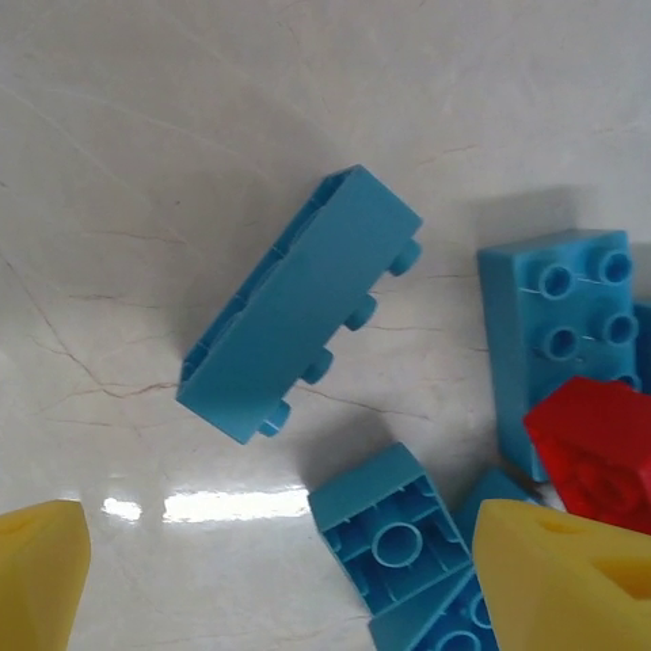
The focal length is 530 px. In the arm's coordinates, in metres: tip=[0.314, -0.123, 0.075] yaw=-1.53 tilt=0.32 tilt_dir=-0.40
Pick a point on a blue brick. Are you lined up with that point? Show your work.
Blue brick: pixel (299, 326)
Where the gripper would land: (250, 419)
Gap right in the picture ≈ 0.008 m
Gap up in the picture ≈ 0.032 m
Picture right, in the arm's axes = (cos(yaw), sin(yaw)) = (cos(-1.53), sin(-1.53)) = (0.041, -0.999)
Picture up, in the arm's axes = (-sin(yaw), cos(yaw)) = (0.999, 0.041)
Move = gap right × picture right + gap up × picture up = 0.008 × (0.041, -0.999) + 0.032 × (0.999, 0.041) = (0.032, -0.007) m
Target = tip + move = (0.314, -0.123) + (0.032, -0.007) = (0.346, -0.130) m
Distance to move = √(0.032² + (-0.007)²) = 0.033 m
Lined up (within 0.02 m)? 0.033 ≥ 0.02, so no
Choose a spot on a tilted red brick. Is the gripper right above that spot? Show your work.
Tilted red brick: pixel (623, 461)
Where the gripper would land: (250, 419)
Gap right in the picture ≈ 0.068 m
Gap up in the picture ≈ 0.006 m (measured in the arm's xy plane; from this camera angle, the point appears below the landing spot)
Picture right, in the arm's axes = (cos(yaw), sin(yaw)) = (cos(-1.53), sin(-1.53)) = (0.041, -0.999)
Picture up, in the arm's axes = (-sin(yaw), cos(yaw)) = (0.999, 0.041)
Move = gap right × picture right + gap up × picture up = 0.068 × (0.041, -0.999) + 0.006 × (0.999, 0.041) = (0.009, -0.068) m
Target = tip + move = (0.314, -0.123) + (0.009, -0.068) = (0.323, -0.191) m
Distance to move = √(0.009² + (-0.068)²) = 0.069 m
Lined up (within 0.02 m)? 0.069 ≥ 0.02, so no
